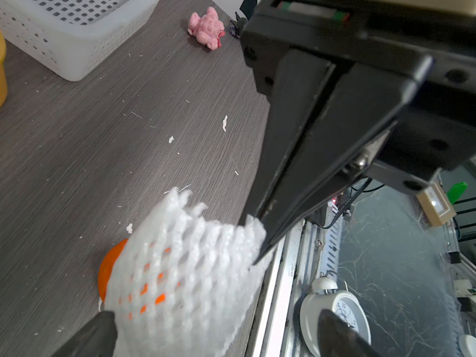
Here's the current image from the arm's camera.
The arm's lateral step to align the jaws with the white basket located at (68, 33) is 0.124 m left.
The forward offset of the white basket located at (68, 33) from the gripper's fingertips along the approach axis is 0.173 m.
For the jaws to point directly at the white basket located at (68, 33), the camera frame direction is up.
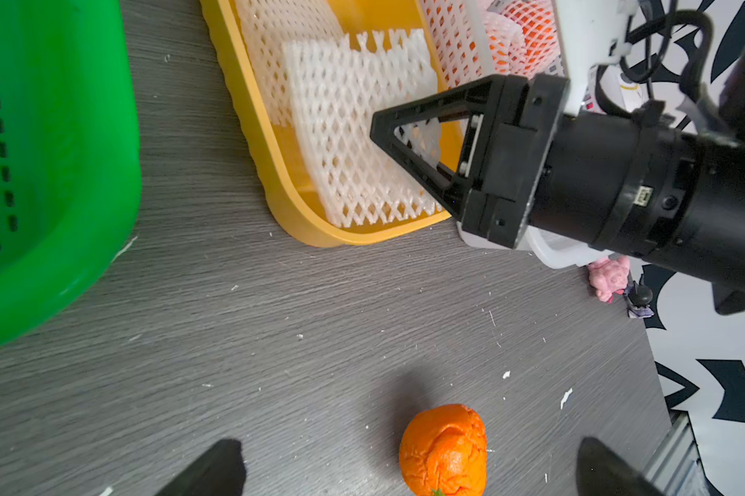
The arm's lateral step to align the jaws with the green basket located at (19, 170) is 0.191 m left.
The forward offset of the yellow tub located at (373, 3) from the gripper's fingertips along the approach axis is 0.299 m.
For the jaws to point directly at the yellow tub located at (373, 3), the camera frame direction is up.
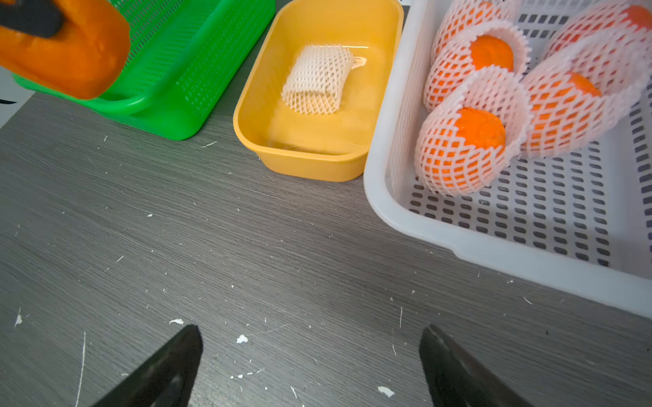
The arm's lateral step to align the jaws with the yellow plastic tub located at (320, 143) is 0.006 m right.
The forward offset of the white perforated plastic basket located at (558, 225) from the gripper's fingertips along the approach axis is 0.122 m.
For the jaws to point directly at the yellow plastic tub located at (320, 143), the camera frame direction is up.
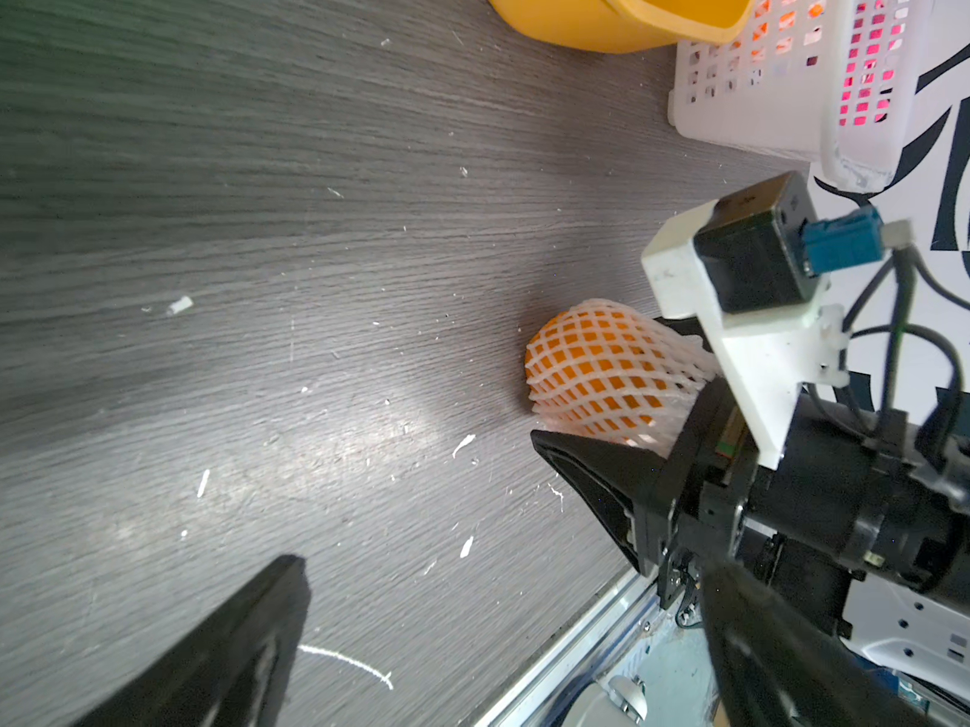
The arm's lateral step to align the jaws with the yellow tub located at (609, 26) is 0.048 m right.
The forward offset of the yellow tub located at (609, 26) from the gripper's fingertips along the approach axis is 0.141 m.
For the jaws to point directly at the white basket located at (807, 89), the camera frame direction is up.
